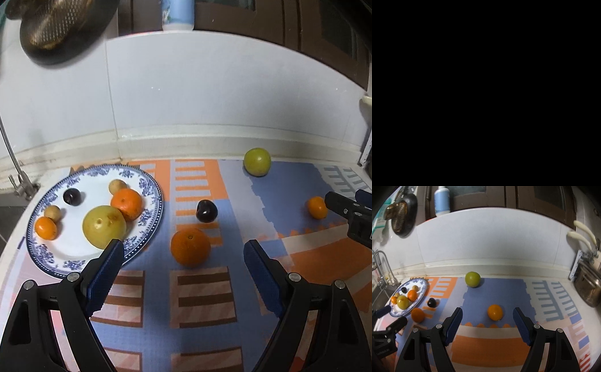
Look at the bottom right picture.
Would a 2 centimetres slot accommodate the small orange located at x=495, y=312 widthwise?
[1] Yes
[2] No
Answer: [2]
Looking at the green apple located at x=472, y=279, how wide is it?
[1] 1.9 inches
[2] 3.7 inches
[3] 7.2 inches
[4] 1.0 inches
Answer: [1]
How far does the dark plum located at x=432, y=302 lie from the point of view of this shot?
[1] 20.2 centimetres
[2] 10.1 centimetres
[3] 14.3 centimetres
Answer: [1]
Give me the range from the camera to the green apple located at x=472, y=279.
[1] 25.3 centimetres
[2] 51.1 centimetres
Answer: [1]
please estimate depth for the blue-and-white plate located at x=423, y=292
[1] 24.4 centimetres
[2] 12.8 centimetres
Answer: [1]
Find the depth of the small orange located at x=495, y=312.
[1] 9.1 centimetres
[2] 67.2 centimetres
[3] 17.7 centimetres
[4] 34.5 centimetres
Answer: [3]
